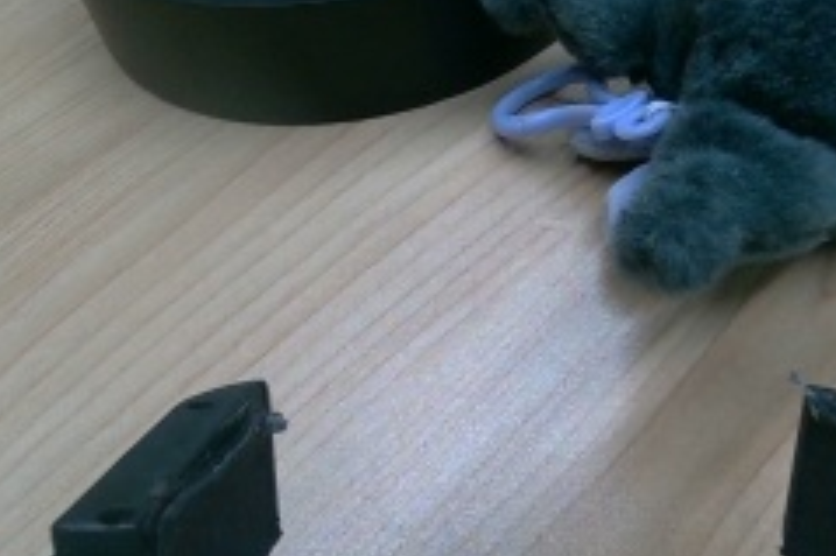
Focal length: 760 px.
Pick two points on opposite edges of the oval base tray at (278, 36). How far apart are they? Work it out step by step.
Physical span ≈ 11.3 cm
Edge pixels: (106, 47), (543, 47)
Apparent span = 543 - 106 = 437 px
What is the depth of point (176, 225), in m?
0.172
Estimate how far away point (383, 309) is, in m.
0.153
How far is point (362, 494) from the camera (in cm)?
13.1
